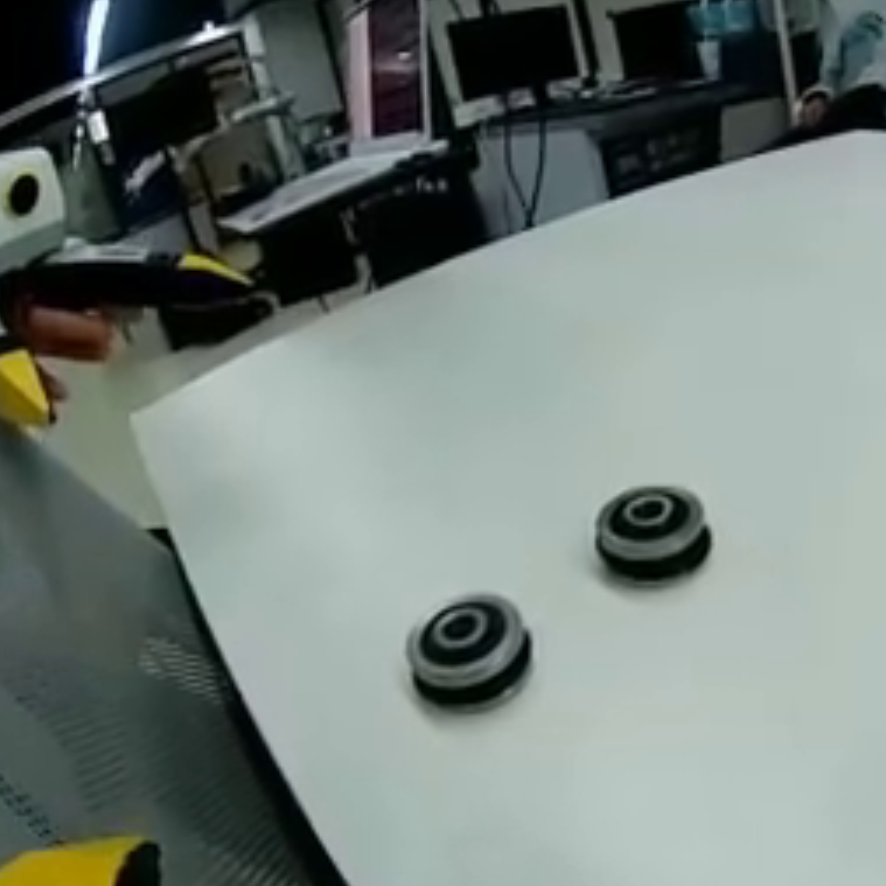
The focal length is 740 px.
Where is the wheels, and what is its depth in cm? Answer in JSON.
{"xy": [471, 649], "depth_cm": 24.0}
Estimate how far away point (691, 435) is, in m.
0.36
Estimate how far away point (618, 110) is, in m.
2.03
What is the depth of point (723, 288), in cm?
52.0
